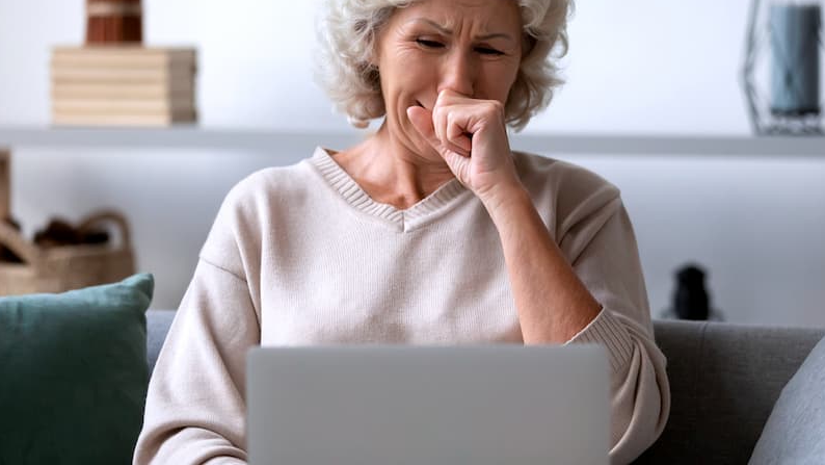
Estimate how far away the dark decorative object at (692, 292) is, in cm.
353.1
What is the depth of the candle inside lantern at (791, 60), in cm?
342.1
